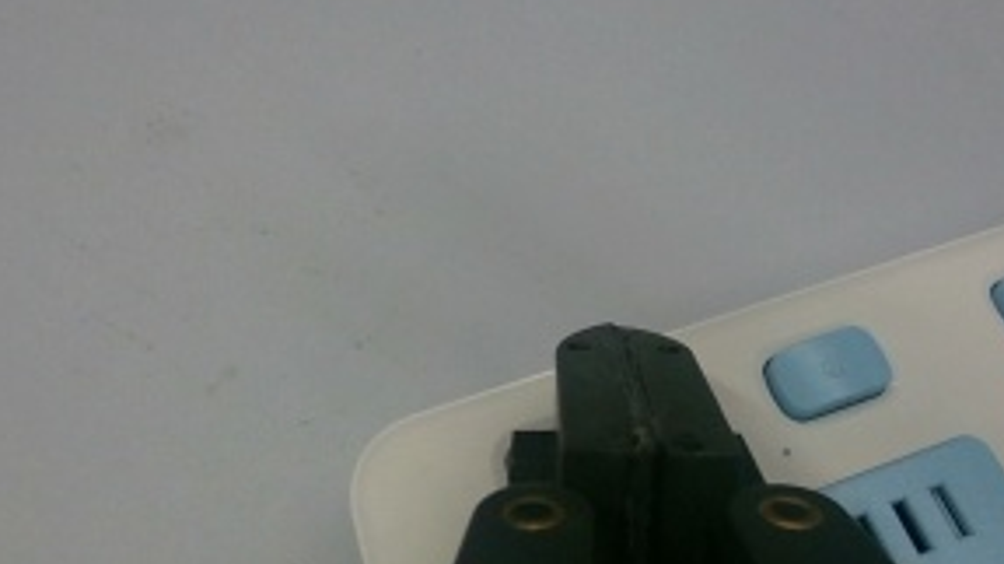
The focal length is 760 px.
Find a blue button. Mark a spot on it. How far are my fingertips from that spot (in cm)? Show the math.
Where the fingertips would meet: pixel (611, 408), depth ≈ 11.2 cm
Blue button: pixel (827, 373), depth ≈ 11.5 cm
Forward = object depth - fingertip depth = 11.5 - 11.2 = 0.3 cm
Right of the fingertips ≈ 3.3 cm
Down from the fingertips ≈ -0.5 cm
Total distance = √(forward² + right² + down²) = √(0.3² + 3.3² + (-0.5)²) = 3.4 cm
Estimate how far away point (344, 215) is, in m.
0.166
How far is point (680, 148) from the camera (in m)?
0.176
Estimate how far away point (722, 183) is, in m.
0.172
